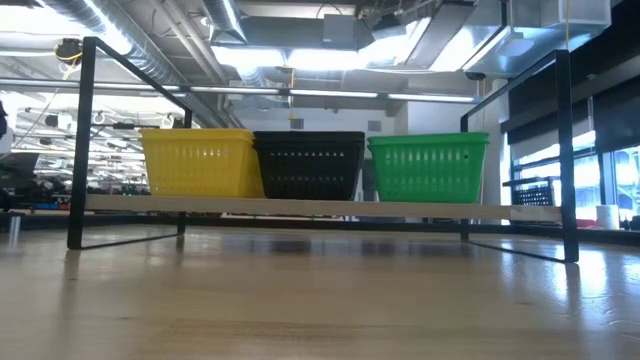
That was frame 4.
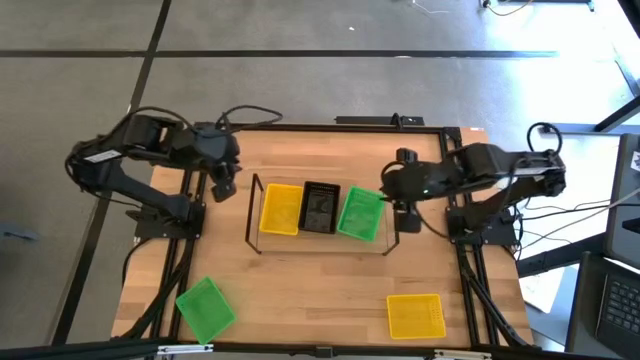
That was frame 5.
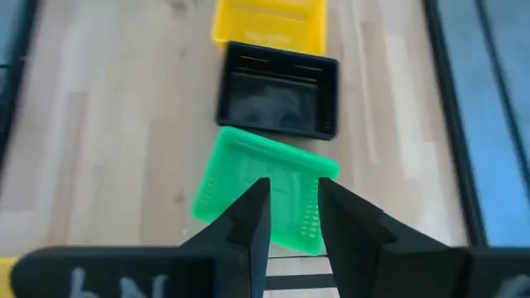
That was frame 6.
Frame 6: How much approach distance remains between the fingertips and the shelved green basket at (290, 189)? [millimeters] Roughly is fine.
223 mm
